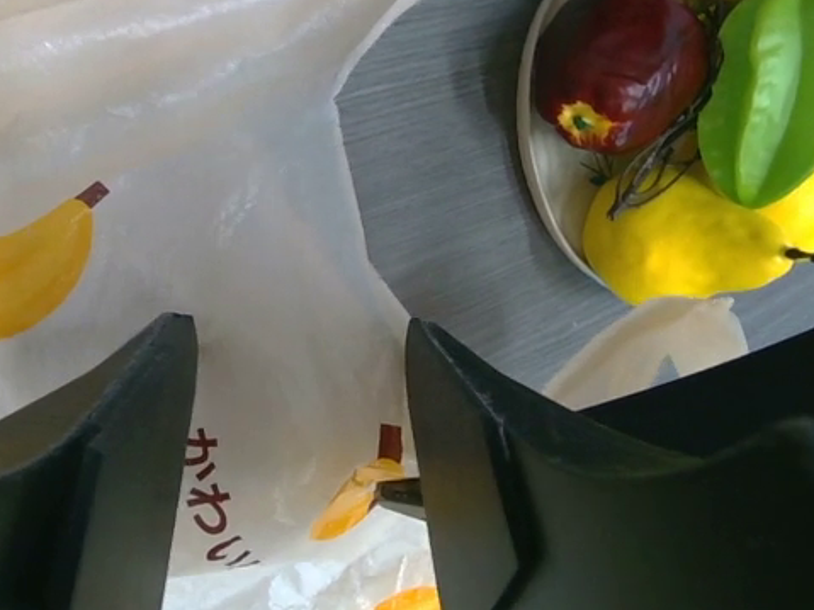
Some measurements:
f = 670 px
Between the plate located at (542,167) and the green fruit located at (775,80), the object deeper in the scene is the plate.
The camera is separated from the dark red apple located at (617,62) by 27.8 centimeters.
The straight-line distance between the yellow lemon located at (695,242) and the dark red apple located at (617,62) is 9.2 centimeters.
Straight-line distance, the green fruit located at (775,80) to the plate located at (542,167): 10.3 centimeters.
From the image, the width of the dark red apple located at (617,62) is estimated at 7.3 centimeters.
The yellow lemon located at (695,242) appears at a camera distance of 30.3 centimeters.
